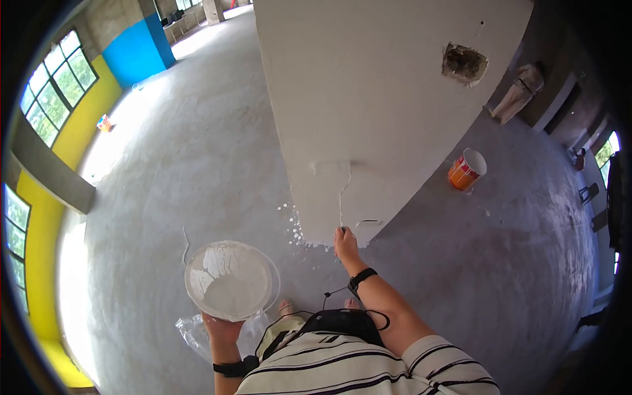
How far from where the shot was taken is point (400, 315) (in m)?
0.328

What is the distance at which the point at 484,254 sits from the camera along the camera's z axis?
138.0 cm

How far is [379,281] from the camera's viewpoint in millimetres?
443

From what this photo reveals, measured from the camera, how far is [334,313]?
42.8cm

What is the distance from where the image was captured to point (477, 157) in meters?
1.355

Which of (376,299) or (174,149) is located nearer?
(376,299)

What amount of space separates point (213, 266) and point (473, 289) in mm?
1921

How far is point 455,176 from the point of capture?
5.224 feet

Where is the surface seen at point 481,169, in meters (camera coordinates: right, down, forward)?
(1.510, -0.296, 1.364)

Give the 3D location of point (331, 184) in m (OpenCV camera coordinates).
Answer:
(0.053, -0.054, 0.644)

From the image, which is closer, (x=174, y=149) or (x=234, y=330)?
(x=234, y=330)

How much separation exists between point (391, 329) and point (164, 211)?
1.997 meters

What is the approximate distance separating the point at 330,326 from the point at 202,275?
31.6 centimetres

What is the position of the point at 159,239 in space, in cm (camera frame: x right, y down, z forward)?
(-142.9, 35.0, 144.3)

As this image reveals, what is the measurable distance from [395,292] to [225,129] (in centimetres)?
216.7

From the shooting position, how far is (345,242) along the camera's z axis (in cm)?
54.1

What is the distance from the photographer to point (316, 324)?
1.349ft

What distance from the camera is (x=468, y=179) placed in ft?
4.828

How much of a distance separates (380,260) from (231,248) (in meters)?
1.229

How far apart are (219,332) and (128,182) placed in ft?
8.524
